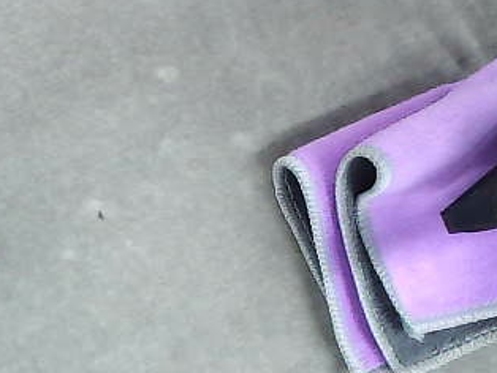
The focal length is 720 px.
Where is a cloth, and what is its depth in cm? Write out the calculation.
Location: (413, 290)
Endpoints: (390, 108), (491, 340)
Span in pixels = sqrt((491 - 390)^2 + (340 - 108)^2) = 253 px
Physical span: about 11.7 cm
Depth = focal length * physical span / span in pixels = 720 * 11.7 / 253 = 33.3 cm
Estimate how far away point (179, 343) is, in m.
0.308
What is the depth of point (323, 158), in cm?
31.0
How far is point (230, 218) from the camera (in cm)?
32.1
